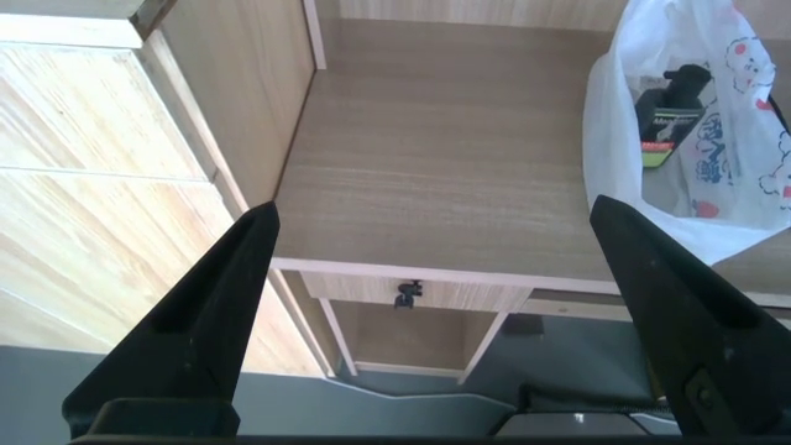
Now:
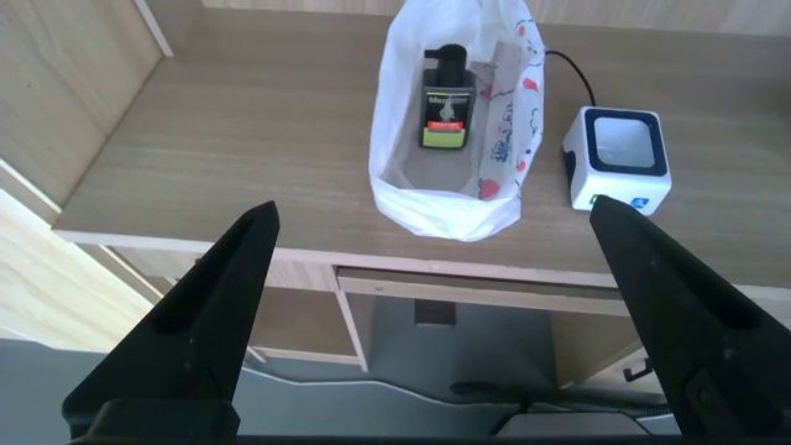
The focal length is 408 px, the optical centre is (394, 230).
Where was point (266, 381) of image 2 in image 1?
[359, 396]
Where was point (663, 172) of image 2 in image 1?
out of view
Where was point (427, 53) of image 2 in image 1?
[666, 74]
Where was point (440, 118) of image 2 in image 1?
[655, 138]
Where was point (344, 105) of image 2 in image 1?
[520, 121]
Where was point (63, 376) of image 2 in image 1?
hidden
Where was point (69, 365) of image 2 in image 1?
hidden
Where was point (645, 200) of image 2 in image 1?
out of view
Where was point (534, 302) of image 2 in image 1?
hidden
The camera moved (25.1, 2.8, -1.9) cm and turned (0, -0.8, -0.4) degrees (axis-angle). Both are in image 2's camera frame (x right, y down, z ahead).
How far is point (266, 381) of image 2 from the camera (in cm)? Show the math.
Match in image 1: (359, 396)
Lens distortion: small
Without the rotation = (359, 396) rotated by (0, 0.8, 0.4) degrees = (364, 396)
Disparity in x = 364 - 266 = 98 px
Pixels from centre = 364 - 394 = -30 px
Depth = (focal length × move right - pixels from centre × move ahead) / disparity = (408 × 25.1 - (-30) × (-1.9)) / 98 = (10240.8 - 57) / 98 = 10183.8 / 98 = 103.9 cm
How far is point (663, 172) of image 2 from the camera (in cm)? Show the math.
Match in image 1: out of view, so can't triangulate
Depth by eye ≈ 43.7 cm
